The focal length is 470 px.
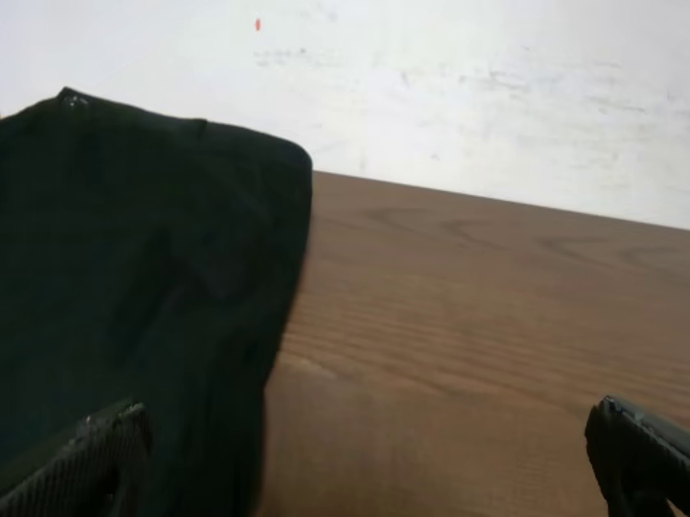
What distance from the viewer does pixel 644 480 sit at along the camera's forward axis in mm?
75

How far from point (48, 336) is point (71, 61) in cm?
48.5

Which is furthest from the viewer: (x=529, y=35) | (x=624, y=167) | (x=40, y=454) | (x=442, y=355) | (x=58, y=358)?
(x=624, y=167)

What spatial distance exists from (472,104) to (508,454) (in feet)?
1.340

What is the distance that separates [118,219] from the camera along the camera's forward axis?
0.315m

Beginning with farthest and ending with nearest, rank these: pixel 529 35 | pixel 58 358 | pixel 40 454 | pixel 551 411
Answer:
pixel 529 35, pixel 551 411, pixel 58 358, pixel 40 454

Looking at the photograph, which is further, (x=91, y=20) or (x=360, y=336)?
(x=91, y=20)

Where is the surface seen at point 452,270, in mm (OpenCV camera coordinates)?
(105, 12, 450)

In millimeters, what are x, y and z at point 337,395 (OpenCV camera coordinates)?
(-5, 90, 308)

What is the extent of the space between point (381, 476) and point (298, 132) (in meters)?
0.446

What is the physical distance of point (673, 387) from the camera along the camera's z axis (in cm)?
34.0

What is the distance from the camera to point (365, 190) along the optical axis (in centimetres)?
58.8

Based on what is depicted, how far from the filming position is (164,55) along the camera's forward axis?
57.2 cm

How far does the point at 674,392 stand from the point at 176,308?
0.359 meters

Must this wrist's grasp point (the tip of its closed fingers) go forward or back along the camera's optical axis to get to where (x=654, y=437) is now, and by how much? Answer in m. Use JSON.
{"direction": "back", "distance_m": 0.021}

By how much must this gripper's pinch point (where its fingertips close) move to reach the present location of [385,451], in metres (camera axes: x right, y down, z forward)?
(0.020, 0.081, 0.180)

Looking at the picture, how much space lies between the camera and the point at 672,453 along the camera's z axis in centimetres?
6.9

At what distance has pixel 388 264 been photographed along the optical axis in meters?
0.447

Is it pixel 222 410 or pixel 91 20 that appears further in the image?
pixel 91 20

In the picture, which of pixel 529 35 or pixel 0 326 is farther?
pixel 529 35

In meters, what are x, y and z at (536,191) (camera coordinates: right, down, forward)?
(0.250, -0.087, 0.592)

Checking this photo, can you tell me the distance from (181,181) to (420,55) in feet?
1.043

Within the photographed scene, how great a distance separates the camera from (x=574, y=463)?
27.7 centimetres

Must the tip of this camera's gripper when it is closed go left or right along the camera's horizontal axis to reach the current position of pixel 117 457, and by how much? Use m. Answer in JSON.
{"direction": "left", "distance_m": 0.045}

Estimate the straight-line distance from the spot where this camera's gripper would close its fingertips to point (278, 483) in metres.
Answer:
0.185

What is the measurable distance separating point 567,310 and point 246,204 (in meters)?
0.294

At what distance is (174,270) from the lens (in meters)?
0.295
